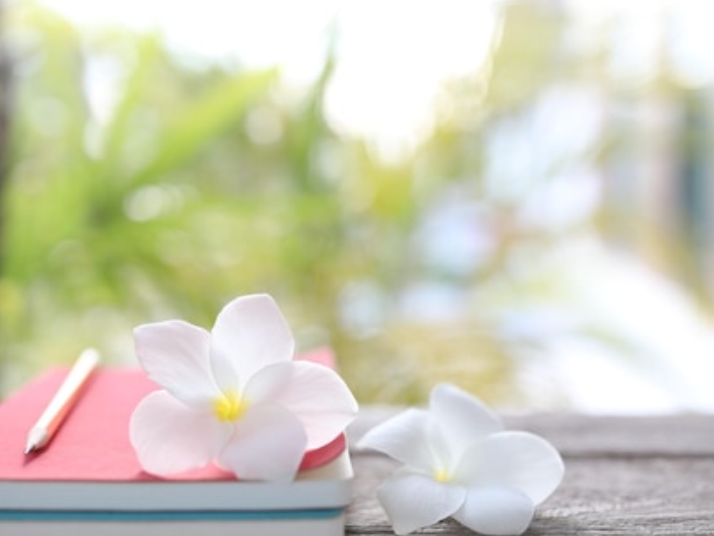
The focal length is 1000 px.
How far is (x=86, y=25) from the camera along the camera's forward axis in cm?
149

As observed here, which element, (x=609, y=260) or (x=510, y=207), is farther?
(x=609, y=260)

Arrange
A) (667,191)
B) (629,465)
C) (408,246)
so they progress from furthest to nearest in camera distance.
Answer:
1. (667,191)
2. (408,246)
3. (629,465)

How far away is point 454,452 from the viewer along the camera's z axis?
1.73 feet

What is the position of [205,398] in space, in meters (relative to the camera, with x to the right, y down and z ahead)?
(-0.07, 0.06, 0.45)

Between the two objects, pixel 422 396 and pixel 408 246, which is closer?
pixel 422 396

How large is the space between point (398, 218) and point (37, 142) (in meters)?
0.61

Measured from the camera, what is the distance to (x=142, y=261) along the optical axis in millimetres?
1279

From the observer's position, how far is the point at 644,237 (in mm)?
2076

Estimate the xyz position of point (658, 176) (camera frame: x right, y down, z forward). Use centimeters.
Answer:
(135, -41, 455)

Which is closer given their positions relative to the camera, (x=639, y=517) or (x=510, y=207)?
(x=639, y=517)

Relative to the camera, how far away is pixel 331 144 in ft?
5.79

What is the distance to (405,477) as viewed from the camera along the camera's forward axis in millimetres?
511

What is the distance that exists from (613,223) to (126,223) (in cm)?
103

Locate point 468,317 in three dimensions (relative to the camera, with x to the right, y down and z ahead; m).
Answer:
(0.19, 0.09, 1.76)

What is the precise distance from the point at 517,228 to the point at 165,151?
89cm

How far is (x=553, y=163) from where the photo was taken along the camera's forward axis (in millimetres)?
1841

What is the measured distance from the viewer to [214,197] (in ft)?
4.16

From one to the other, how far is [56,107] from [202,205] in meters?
0.49

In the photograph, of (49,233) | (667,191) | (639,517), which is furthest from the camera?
(667,191)

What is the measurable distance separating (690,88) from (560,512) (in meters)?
1.63

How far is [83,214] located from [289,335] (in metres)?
0.87

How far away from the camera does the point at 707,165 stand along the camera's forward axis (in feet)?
12.3
